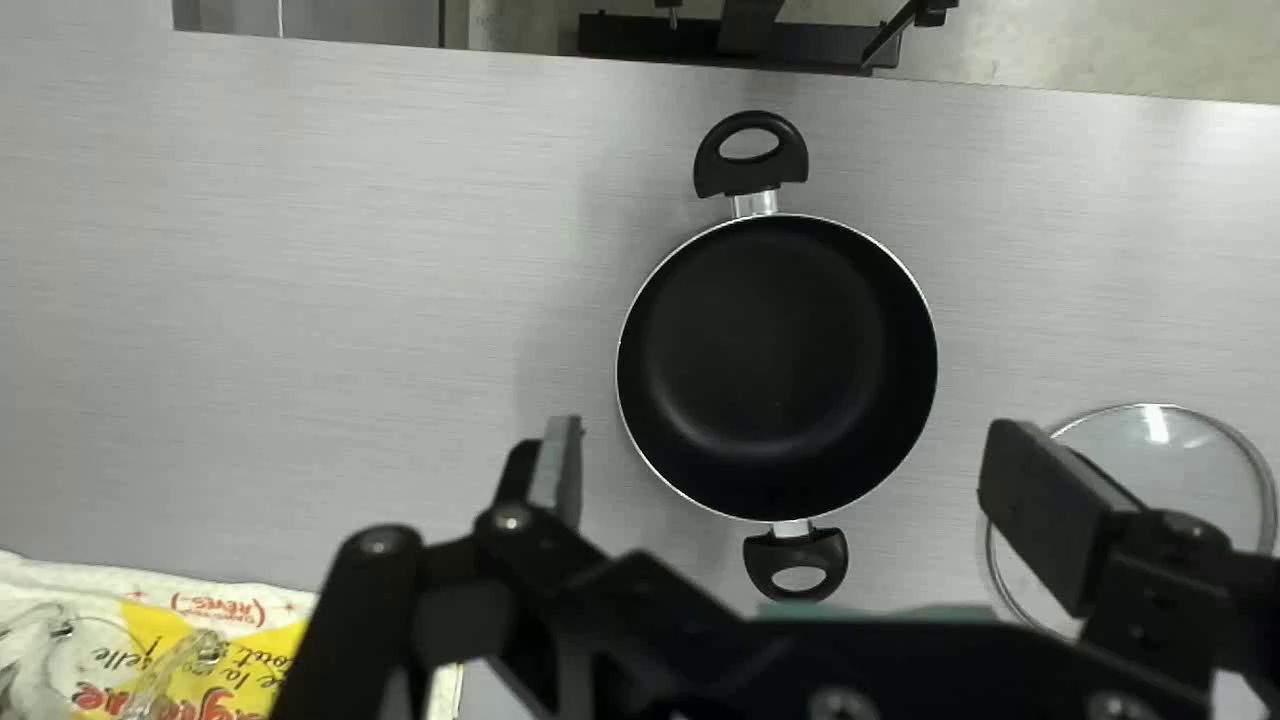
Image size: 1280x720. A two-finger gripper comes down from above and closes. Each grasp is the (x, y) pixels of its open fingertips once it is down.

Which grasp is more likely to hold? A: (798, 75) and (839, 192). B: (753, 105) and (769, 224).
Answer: B

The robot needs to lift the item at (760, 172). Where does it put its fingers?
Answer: [[723, 114], [773, 224]]

